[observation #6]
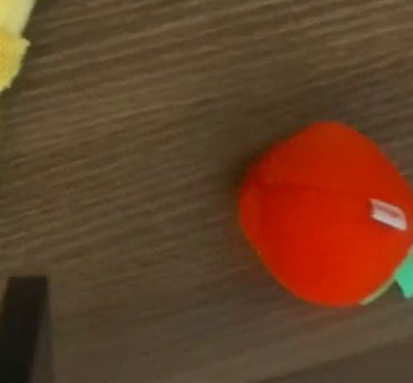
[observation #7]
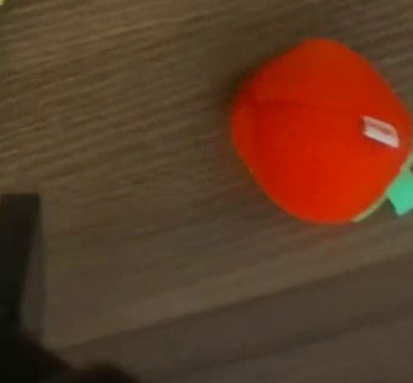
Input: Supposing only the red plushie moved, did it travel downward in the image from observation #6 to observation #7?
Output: no
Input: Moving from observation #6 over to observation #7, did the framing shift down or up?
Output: down
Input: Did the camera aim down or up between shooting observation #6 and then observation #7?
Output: down
